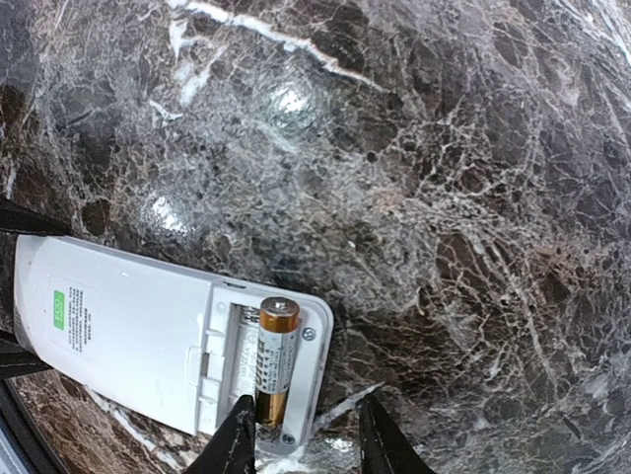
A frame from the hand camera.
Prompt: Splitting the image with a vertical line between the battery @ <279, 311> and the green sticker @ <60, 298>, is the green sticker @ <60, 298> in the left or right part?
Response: left

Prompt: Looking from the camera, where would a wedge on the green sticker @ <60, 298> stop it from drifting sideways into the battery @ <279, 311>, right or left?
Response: right

